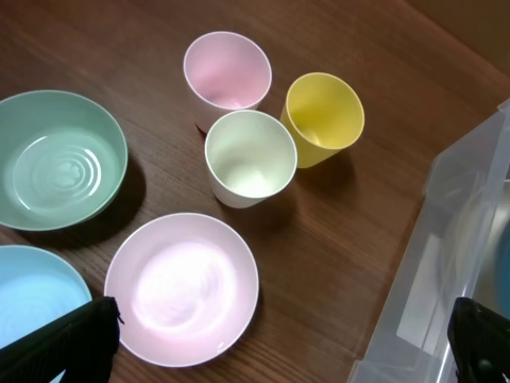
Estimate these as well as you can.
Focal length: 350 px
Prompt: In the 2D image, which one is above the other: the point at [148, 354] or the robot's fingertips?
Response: the robot's fingertips

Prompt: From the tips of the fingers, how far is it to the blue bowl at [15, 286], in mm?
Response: roughly 290mm

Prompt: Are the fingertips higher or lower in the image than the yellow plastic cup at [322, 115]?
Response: lower

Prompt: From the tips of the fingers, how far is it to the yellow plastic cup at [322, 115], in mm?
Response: roughly 300mm

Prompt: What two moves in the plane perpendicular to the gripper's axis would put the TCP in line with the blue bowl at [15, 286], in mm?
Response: 221mm to the left; 120mm down

